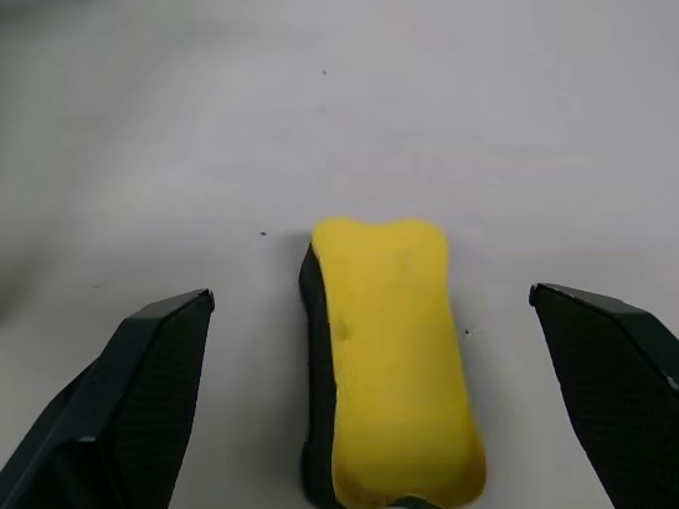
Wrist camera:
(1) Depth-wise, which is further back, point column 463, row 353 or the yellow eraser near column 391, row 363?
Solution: Point column 463, row 353, I'd say.
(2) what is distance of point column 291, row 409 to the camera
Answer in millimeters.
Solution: The depth is 120 millimeters.
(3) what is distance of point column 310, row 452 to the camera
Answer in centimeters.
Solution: Point column 310, row 452 sits about 11.5 centimeters away.
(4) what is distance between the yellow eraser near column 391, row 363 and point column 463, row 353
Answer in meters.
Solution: Roughly 0.033 meters in a straight line.
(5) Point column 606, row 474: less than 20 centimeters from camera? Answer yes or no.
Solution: Yes
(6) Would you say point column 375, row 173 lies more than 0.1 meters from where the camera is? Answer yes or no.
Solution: Yes
